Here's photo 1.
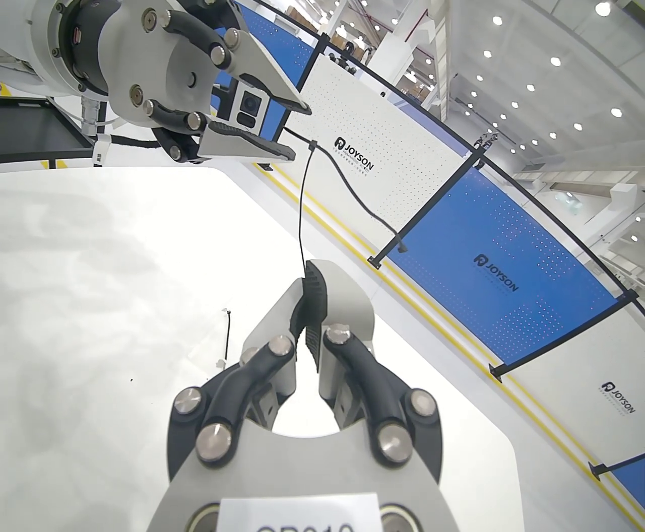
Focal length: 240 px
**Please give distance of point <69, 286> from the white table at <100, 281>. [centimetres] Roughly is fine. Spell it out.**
Three centimetres.

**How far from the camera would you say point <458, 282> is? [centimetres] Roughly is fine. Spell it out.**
One hundred forty-four centimetres.

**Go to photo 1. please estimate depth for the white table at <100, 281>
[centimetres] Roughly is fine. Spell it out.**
Twenty-nine centimetres.

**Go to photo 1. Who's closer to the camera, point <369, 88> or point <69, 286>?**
Point <69, 286>.

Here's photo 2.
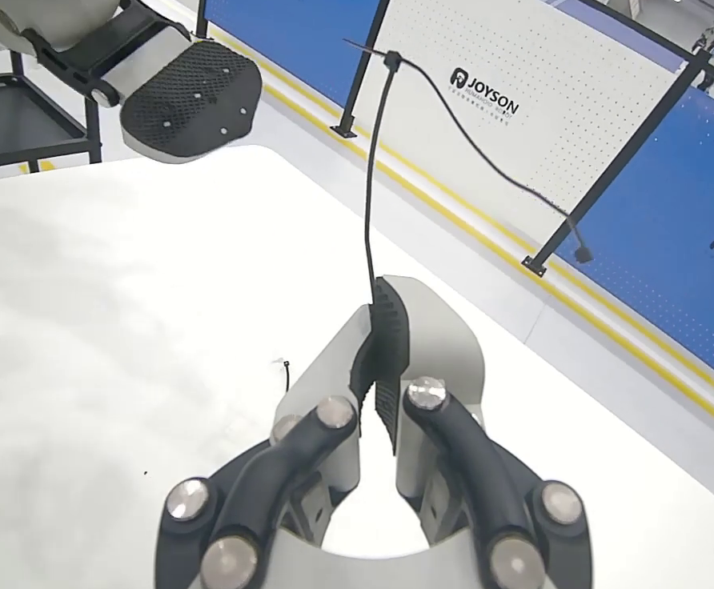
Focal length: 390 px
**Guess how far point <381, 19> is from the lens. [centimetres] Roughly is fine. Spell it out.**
One hundred forty-one centimetres.

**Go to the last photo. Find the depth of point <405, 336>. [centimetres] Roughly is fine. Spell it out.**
Ten centimetres.

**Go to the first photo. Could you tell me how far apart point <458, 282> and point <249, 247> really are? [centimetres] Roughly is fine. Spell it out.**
One hundred thirty-seven centimetres.

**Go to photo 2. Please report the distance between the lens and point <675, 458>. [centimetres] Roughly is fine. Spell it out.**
One hundred fifty-one centimetres.

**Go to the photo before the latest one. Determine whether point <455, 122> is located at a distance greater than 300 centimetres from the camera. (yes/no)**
Yes.

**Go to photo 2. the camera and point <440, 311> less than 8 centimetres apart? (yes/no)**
No.

